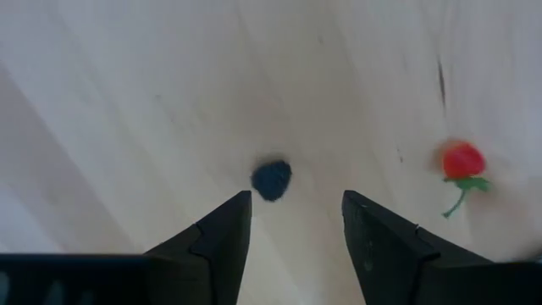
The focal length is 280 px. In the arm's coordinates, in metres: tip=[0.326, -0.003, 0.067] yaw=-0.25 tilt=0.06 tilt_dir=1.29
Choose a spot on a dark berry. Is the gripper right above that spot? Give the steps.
Dark berry: at (271, 180)
Where the gripper would land: (288, 147)
Offset right in the picture ≈ -0.011 m
Offset up in the picture ≈ -0.022 m
Picture right, in the arm's axes = (cos(yaw), sin(yaw)) = (cos(-0.25), sin(-0.25)) = (0.969, -0.247)
Picture up, in the arm's axes = (-sin(yaw), cos(yaw)) = (0.247, 0.969)
Move = offset right · picture right + offset up · picture up = -0.011 · (0.969, -0.247) + (-0.022) · (0.247, 0.969) = (-0.016, -0.019) m
New position = tip + move = (0.326, -0.003) + (-0.016, -0.019) = (0.310, -0.022) m
Length of the move = √((-0.016)² + (-0.019)²) = 0.025 m
Lined up (within 0.02 m)? 0.025 ≥ 0.02, so no
